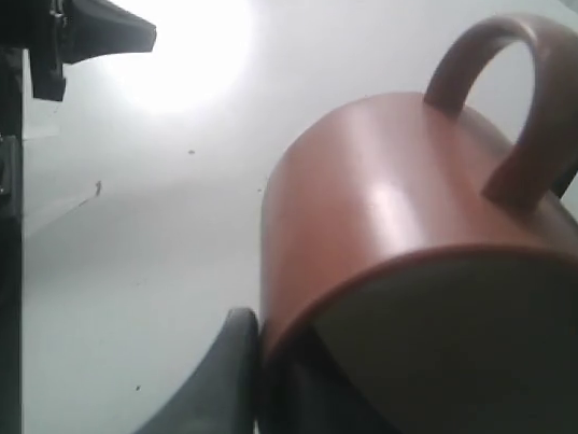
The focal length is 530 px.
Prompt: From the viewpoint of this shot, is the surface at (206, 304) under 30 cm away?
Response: No.

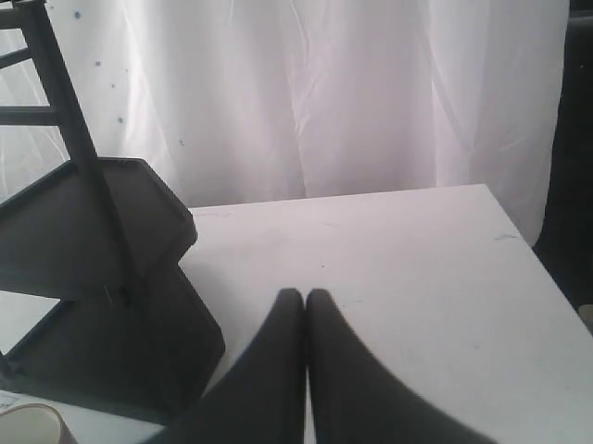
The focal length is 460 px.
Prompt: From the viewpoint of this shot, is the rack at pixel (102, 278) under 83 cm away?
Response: Yes.

